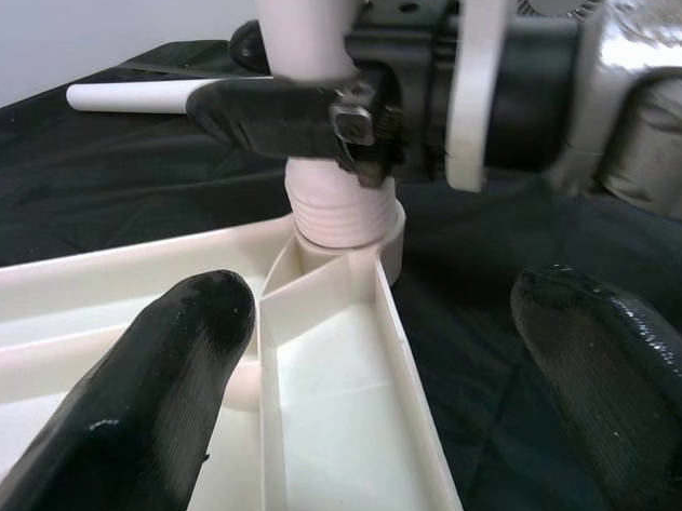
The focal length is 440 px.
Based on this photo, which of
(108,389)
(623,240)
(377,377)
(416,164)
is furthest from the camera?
(623,240)

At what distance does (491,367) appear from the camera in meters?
0.203

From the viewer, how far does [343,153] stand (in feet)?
0.484

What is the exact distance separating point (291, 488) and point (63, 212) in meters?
0.297

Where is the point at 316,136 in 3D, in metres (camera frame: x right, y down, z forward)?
(-0.008, -0.040, 0.146)

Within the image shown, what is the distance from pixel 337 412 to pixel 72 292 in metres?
0.160

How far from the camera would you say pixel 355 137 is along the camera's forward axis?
0.135m

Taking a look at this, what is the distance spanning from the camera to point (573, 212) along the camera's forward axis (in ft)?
0.935

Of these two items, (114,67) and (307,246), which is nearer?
(307,246)

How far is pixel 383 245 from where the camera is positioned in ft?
0.731

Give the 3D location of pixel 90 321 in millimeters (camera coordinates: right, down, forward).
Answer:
(-135, 36, 239)

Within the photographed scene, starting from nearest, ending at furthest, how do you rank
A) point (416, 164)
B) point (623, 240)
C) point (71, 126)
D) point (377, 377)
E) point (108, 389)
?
point (108, 389)
point (416, 164)
point (377, 377)
point (623, 240)
point (71, 126)

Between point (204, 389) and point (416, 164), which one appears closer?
point (204, 389)

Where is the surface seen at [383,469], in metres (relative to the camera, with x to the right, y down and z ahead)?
(0.016, 0.081, 0.167)

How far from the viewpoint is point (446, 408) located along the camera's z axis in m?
0.190

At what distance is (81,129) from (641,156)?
19.96 inches

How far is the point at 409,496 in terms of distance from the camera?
0.521 feet

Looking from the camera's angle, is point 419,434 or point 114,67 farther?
point 114,67

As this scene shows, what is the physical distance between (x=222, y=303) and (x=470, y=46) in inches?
3.51

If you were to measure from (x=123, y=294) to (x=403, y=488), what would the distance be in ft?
0.584

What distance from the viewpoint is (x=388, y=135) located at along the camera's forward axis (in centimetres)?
13.8

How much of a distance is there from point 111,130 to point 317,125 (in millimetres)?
397

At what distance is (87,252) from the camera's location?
0.303 metres
